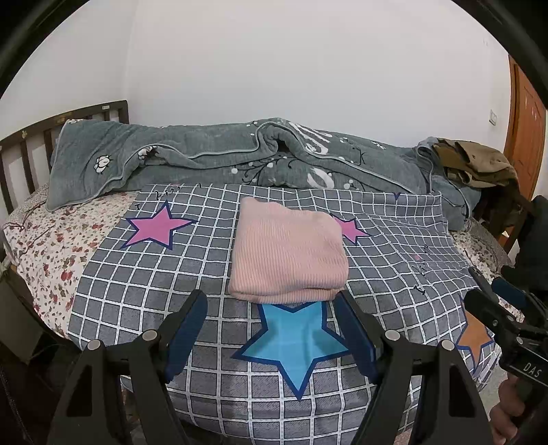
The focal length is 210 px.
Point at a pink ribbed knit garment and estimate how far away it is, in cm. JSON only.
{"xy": [288, 255], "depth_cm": 31.0}
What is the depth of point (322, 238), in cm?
36.1
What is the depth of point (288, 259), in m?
0.30
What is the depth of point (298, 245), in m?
0.34
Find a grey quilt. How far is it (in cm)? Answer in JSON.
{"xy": [98, 158], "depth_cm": 51.3}
